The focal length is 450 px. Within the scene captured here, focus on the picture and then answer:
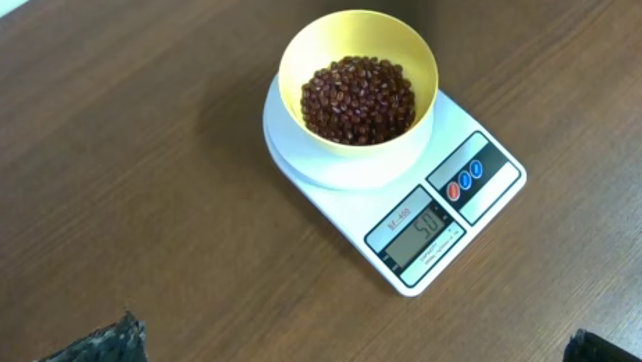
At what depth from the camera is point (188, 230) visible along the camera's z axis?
0.398m

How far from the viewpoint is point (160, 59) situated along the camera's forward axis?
1.524 ft

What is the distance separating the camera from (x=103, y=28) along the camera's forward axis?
483 mm

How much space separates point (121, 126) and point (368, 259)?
0.264 metres

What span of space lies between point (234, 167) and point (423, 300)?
0.662 feet

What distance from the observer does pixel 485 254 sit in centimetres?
36.9

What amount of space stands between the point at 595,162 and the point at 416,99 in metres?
0.181

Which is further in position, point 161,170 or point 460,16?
point 460,16

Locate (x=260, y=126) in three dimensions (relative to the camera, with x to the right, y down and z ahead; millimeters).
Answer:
(-55, -51, 429)

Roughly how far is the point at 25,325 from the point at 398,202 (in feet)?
1.038

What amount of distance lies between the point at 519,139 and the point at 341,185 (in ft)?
0.579

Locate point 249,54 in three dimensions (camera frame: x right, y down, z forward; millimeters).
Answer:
(-70, -125, 459)

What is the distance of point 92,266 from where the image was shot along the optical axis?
1.288 feet

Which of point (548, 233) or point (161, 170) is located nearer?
point (548, 233)

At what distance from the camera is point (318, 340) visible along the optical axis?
356 millimetres

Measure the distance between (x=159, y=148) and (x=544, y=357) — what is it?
0.376 m

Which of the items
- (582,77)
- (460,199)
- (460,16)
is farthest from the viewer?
(460,16)

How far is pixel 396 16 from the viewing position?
0.464 metres

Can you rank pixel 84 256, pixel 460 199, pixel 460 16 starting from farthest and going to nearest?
pixel 460 16, pixel 84 256, pixel 460 199

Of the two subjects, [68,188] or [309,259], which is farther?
[68,188]

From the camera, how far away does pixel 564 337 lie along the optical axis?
341 millimetres

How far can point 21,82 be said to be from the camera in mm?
465

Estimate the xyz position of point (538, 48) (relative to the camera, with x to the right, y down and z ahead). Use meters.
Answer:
(0.219, -0.134, 0.438)
